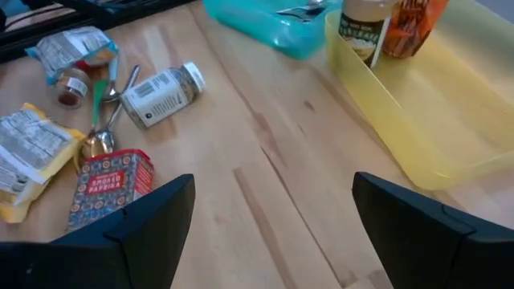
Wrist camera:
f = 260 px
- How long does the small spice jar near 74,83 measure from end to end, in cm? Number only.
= 6.0
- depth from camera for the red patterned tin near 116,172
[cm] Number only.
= 26.5
